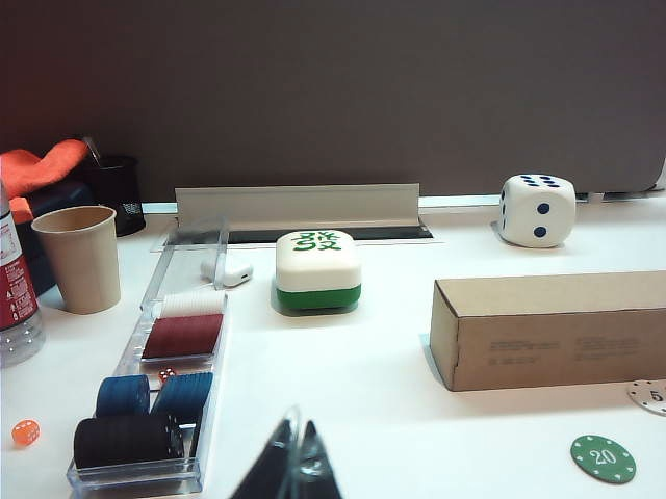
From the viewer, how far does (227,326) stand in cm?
45.2

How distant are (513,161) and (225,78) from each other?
455mm

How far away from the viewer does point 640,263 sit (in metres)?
0.583

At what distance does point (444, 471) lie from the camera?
30.0 cm

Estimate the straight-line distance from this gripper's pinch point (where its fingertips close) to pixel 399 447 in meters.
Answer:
0.246

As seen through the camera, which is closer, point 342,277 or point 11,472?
point 11,472

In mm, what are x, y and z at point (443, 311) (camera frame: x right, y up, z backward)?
(81, -48, -375)

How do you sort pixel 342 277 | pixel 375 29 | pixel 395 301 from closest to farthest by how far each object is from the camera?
pixel 342 277 → pixel 395 301 → pixel 375 29

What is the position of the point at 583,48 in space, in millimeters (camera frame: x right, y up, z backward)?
(345, 290, -679)

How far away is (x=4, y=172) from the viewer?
0.571 meters

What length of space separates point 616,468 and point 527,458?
0.055 metres

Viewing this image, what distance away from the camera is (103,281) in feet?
1.548

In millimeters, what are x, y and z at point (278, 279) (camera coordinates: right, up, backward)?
(-62, -28, -459)

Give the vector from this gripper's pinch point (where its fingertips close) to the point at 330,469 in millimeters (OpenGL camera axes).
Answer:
(2, -100, -204)

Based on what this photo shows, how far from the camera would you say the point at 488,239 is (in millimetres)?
655

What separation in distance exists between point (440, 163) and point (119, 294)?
49.4cm

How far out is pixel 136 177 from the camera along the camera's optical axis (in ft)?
2.314

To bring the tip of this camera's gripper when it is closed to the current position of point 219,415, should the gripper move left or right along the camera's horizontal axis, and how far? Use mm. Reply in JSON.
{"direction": "left", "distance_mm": 80}

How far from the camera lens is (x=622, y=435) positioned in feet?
1.073

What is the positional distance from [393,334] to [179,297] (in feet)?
0.651

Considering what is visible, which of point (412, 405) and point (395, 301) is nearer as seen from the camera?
point (412, 405)

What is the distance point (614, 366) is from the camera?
1.224 feet

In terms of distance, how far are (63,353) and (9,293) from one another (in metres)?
0.070

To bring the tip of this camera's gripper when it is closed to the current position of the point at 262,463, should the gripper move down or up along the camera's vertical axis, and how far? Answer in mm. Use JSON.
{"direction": "down", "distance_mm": 95}

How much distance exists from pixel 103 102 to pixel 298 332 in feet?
1.506

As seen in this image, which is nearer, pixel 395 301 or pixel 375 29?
pixel 395 301

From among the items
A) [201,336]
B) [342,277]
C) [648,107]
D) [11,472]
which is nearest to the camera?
[11,472]
